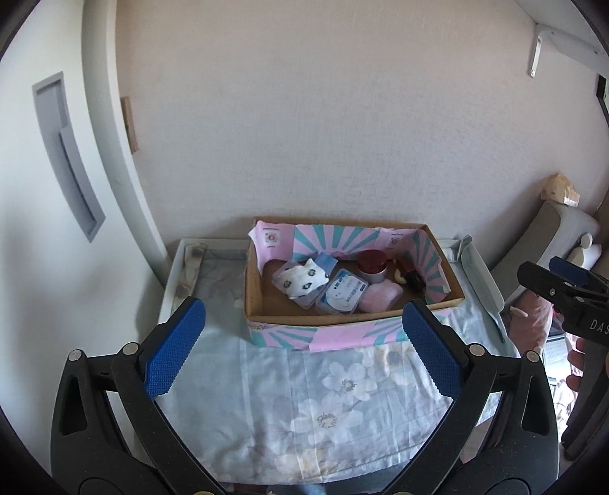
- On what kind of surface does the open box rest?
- The box rests on a surface covered with a pale cloth.
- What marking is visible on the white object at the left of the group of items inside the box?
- The white object is marked with small dark spots.
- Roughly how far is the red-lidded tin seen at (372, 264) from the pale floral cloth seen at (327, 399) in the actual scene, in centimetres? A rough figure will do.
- About 23 centimeters.
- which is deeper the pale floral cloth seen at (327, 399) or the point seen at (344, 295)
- The point seen at (344, 295).
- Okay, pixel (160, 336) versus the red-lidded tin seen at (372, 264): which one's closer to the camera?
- Pixel (160, 336).
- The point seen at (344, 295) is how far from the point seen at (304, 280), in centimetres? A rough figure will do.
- About 7 centimeters.
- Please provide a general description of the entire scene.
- An open box holding several small items stands on a cloth-covered surface against a plain, pale wall. Two black gripper fingers with blue pads extend into the view from below, and a white door or panel with a recessed grey handle is on the left. On the right, part of another black device and a person's fingers are visible near some grey furniture.
